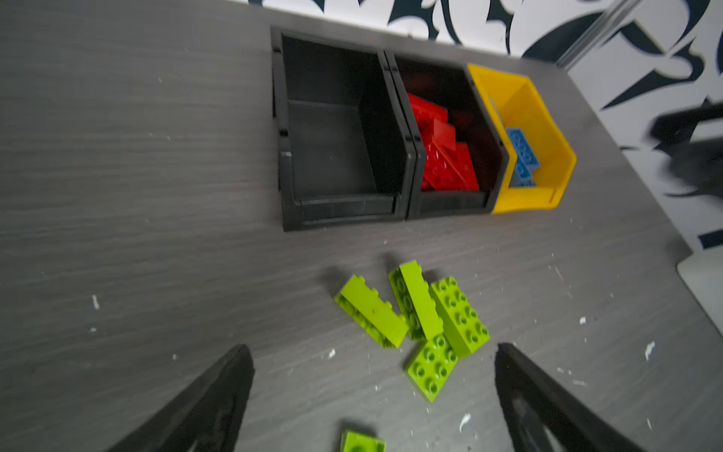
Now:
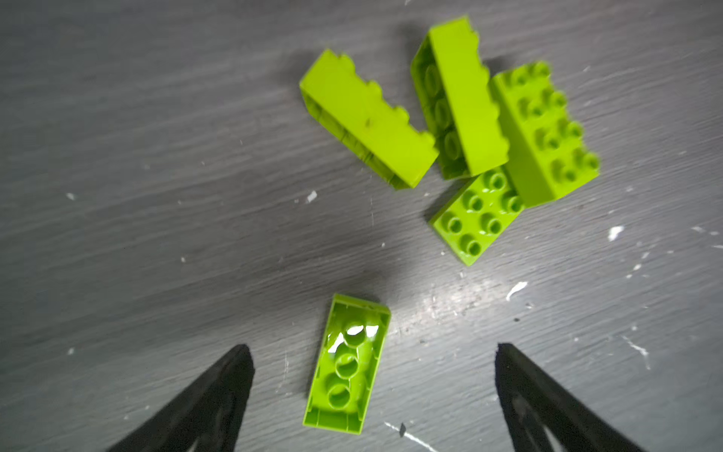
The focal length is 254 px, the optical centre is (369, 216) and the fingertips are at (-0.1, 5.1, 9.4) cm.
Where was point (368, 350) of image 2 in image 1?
out of view
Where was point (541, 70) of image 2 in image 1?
[452, 281]
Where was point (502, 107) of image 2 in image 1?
[437, 301]
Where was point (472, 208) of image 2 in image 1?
[429, 359]
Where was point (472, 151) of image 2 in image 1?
[425, 325]
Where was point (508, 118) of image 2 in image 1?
[440, 307]
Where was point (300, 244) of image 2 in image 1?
[322, 390]
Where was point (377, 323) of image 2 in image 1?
out of view
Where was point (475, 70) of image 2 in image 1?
[422, 283]
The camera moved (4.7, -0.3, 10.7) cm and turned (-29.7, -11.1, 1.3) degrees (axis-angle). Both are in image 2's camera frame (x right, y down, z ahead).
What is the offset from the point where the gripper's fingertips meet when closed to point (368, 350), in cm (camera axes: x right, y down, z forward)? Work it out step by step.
Match in image 1: out of view, so can't triangulate
Depth by eye ≈ 13.8 cm
Right of the camera ≈ -0.1 cm
Down from the camera ≈ 6.8 cm
From the fingertips = (right, down, depth) − fingertips = (-0.1, 6.8, 13.8) − (-0.1, 5.1, 9.4) = (0.0, 1.7, 4.4) cm
Between the fingers? no
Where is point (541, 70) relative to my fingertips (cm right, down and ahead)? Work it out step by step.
Match in image 1: (452, 281)
Lens distortion: small, but non-square pixels can throw off triangulation
Depth by eye ≈ 12.8 cm
Right of the camera ≈ 8.7 cm
Down from the camera ≈ -6.9 cm
From the fingertips = (right, down, depth) − fingertips = (8.7, -6.9, 12.8) − (-0.1, 5.1, 9.4) = (8.8, -12.0, 3.4) cm
Between the fingers? no
